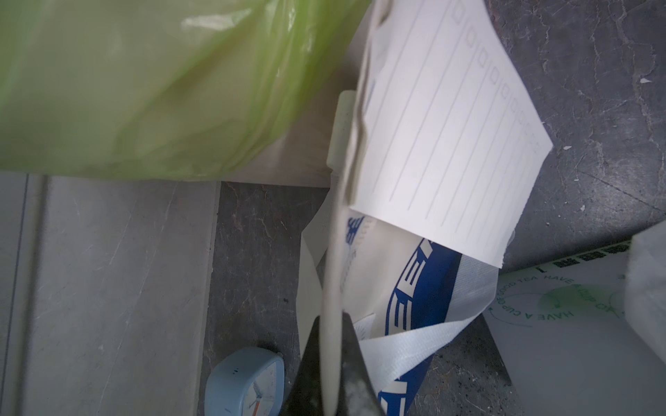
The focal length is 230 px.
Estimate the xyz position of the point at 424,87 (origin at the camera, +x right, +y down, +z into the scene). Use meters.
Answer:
(0.031, -0.035, 0.078)

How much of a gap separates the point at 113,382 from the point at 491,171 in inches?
21.22

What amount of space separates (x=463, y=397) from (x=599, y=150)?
286 millimetres

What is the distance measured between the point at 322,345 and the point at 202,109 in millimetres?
83

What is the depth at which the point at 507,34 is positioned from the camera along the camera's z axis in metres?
0.270

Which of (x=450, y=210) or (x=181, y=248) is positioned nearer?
(x=450, y=210)

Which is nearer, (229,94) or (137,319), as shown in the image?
(229,94)

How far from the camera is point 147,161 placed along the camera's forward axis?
9.3 cm

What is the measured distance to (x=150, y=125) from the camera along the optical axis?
0.078 metres

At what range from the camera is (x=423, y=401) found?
283mm

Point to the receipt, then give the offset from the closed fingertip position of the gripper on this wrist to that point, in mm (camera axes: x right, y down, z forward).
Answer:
(450,137), offset (46, -73, -4)

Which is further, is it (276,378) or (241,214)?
(241,214)

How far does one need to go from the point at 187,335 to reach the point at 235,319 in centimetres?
12.0

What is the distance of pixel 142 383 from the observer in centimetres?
38.2

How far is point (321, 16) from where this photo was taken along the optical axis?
3.04 inches

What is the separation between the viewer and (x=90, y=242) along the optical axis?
309 millimetres

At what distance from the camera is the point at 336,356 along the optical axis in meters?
0.063

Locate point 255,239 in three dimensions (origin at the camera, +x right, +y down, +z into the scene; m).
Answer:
(-0.133, 0.066, 0.404)
